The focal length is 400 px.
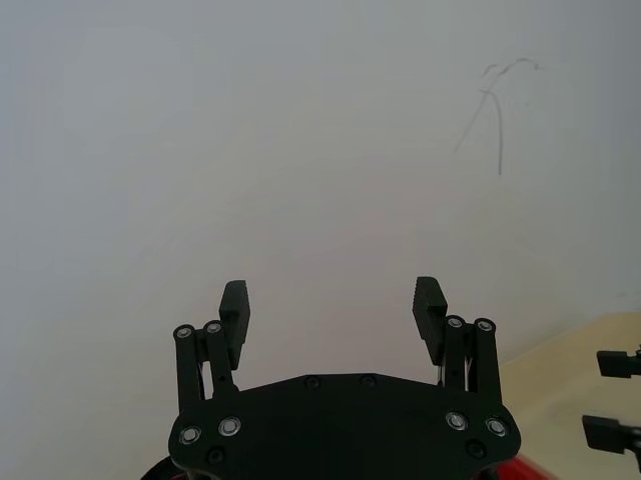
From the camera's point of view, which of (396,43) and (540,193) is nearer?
(396,43)

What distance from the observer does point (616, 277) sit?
1.968ft

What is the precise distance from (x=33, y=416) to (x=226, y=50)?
33.7 centimetres

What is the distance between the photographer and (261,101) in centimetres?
35.2

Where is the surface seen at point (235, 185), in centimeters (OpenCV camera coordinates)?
(-7.5, -5.0, 35.4)

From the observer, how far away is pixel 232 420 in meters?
0.107

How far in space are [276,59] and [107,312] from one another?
0.262m

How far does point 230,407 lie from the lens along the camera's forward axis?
11.1 cm

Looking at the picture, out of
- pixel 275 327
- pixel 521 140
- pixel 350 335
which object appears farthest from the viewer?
pixel 521 140

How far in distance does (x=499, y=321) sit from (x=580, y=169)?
23.5 cm

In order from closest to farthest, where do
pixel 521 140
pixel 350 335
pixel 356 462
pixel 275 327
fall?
pixel 356 462 → pixel 275 327 → pixel 350 335 → pixel 521 140

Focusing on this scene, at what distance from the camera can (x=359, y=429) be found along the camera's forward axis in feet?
0.339

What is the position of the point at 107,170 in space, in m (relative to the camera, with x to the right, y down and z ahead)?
(-0.169, -0.057, 0.313)

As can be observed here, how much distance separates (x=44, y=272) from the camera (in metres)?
0.305

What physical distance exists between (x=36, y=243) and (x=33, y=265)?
17 millimetres

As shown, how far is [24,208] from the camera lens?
0.295m

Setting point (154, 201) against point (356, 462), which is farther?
point (154, 201)

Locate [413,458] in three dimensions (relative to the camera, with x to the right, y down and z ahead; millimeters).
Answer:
(23, 53, 96)

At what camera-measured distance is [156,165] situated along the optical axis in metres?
0.326

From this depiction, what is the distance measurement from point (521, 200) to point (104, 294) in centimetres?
47.5

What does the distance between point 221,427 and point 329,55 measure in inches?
13.75

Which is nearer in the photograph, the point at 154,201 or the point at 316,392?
the point at 316,392

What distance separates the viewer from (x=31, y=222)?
0.298 m
